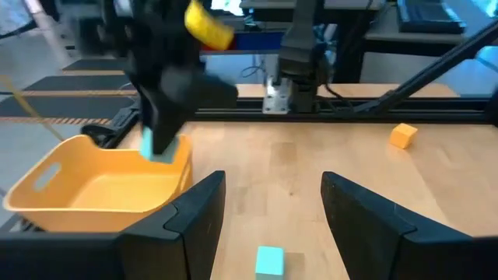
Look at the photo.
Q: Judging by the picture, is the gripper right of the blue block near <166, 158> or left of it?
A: right
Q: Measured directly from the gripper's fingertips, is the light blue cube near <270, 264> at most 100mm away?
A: no
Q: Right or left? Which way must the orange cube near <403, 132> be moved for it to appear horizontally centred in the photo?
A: left
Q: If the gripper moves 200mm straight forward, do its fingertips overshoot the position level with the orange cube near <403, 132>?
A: no
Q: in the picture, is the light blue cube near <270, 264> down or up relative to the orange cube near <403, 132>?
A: down
